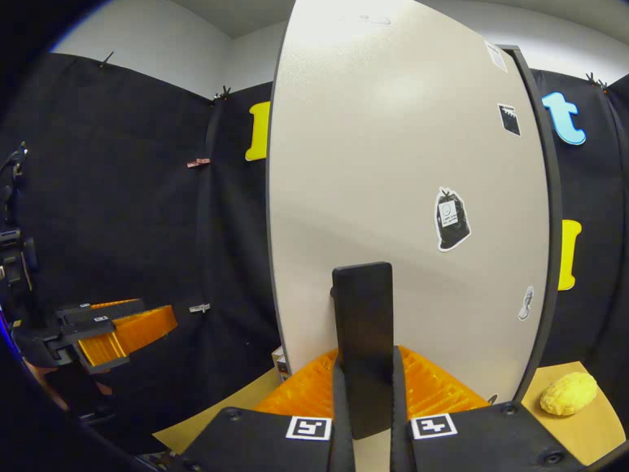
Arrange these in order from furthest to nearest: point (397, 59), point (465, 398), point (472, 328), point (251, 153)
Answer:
1. point (251, 153)
2. point (472, 328)
3. point (397, 59)
4. point (465, 398)

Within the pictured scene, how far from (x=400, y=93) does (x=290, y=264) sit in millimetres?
149

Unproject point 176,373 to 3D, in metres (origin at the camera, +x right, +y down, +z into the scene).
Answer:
(-0.679, 0.704, 0.924)

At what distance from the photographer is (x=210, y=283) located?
3.118ft

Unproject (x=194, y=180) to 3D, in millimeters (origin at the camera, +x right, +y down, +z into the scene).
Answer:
(-484, -239, 935)

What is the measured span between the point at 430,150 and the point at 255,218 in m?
0.803

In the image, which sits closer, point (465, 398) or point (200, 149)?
point (465, 398)

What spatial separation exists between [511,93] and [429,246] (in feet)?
0.872

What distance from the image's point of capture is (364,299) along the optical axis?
124 millimetres

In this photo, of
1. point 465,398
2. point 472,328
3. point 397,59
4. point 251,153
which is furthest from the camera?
point 251,153

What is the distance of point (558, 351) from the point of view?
62.1cm

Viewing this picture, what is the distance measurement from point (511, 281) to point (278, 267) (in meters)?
0.231

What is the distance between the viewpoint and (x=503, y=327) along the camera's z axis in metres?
0.208

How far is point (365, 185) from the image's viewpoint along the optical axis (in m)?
0.143

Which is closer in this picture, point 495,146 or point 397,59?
point 397,59

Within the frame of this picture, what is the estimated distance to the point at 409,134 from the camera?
154 mm

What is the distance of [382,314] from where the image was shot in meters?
0.126

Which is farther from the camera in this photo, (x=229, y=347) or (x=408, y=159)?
(x=229, y=347)

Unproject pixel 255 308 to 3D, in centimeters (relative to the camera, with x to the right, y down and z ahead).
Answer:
(-23.3, 30.5, 94.2)

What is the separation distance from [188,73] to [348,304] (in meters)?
1.415

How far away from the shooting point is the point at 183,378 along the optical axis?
0.951 metres

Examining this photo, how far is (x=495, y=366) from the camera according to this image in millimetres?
211

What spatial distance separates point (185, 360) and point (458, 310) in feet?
4.040
